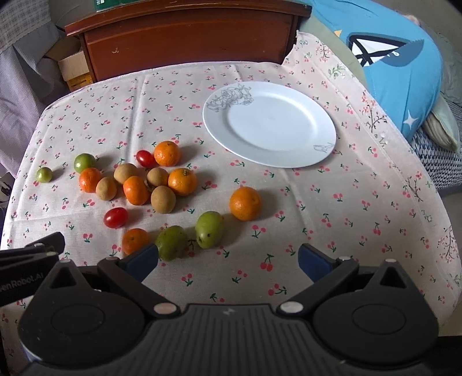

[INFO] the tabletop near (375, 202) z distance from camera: 24.8 cm
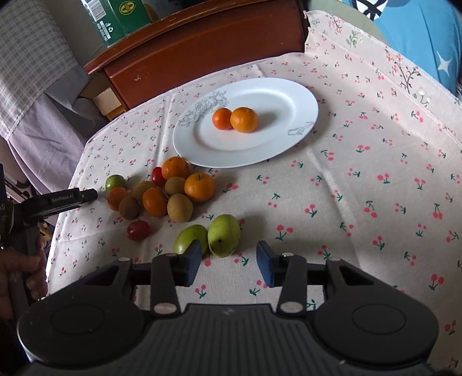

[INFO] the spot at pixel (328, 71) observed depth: 31.3 cm
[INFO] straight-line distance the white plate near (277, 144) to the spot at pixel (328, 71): 22.7 cm
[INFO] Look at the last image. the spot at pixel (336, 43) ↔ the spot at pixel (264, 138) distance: 24.0 cm
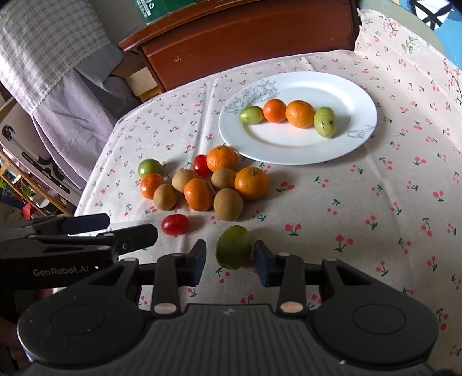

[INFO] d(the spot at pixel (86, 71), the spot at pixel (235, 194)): 59.6 cm
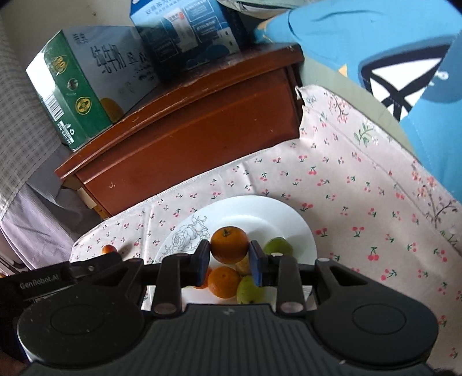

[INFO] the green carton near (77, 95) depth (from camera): 25.4 cm
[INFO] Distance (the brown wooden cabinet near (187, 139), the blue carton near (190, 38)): 29.3 cm
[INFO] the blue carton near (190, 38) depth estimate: 41.4 cm
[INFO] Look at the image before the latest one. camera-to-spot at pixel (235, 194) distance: 18.9 cm
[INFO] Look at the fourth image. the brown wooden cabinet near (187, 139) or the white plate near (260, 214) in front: the white plate
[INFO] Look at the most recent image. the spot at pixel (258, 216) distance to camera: 27.6 cm
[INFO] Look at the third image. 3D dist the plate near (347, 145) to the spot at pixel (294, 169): 6.1 cm
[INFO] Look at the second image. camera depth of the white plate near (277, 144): 22.9 cm
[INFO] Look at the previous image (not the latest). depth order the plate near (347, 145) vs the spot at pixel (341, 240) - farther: the plate near (347, 145)
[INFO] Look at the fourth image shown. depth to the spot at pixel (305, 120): 32.8 cm
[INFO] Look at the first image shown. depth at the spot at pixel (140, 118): 30.9 cm
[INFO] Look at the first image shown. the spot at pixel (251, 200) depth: 21.3 cm
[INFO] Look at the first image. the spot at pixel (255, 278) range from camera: 19.6 cm
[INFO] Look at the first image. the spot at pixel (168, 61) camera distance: 38.5 cm
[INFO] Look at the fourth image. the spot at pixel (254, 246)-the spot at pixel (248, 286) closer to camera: the spot at pixel (254, 246)
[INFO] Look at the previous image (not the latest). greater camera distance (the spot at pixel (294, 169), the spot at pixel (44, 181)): the spot at pixel (44, 181)
